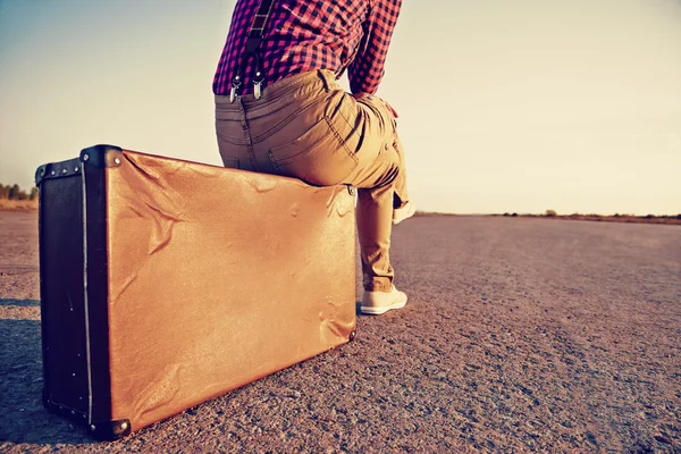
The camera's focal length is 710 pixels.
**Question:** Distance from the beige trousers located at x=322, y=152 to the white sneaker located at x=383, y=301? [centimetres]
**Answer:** 58.3 centimetres

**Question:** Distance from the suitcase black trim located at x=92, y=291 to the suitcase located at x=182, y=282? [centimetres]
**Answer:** 15.5 centimetres

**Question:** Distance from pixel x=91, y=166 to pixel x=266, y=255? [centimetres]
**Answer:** 39.9 centimetres

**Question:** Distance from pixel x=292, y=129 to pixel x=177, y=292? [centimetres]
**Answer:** 46.6 centimetres

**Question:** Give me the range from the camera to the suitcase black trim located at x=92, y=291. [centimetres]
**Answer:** 112.5 centimetres

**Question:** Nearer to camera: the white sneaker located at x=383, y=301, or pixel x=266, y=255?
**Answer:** pixel x=266, y=255

